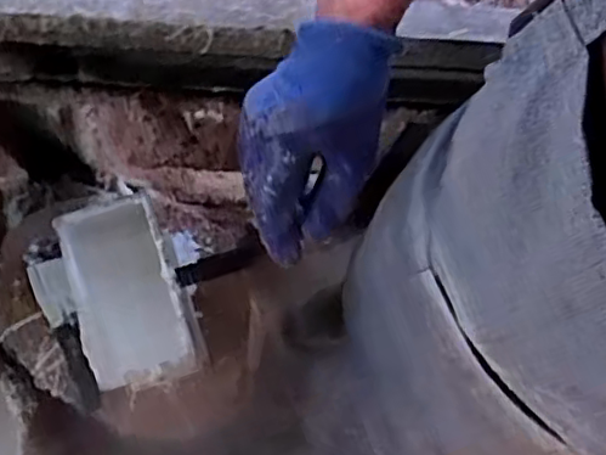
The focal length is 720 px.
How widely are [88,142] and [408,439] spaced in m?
0.556

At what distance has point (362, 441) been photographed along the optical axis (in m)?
1.359

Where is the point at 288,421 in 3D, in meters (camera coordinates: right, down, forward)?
(-0.028, 0.366, 1.358)

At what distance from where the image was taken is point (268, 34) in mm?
567

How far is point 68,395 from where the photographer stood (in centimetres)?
89.0

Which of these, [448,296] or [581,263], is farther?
[448,296]

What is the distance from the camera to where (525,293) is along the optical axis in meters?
0.386

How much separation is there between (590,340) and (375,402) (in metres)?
1.062

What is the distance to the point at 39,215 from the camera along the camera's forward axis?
3.091ft

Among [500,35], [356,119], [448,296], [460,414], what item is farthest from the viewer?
[460,414]

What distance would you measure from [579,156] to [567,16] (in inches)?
2.33

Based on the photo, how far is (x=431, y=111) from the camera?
0.733 m

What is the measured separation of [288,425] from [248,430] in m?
0.076

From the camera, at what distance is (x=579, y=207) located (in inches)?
11.68

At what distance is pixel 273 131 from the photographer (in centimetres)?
42.9

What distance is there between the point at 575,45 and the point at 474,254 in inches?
6.31

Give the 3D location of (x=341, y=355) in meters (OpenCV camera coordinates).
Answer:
(0.075, 0.246, 1.385)

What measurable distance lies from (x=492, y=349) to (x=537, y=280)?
0.099 metres

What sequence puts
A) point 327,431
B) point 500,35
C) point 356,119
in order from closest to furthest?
point 356,119 → point 500,35 → point 327,431

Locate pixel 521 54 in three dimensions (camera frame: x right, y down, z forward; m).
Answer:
(0.100, -0.079, 0.332)

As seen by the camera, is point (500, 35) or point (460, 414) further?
point (460, 414)

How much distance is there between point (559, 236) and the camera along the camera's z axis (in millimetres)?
327

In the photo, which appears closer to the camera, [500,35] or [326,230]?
[326,230]
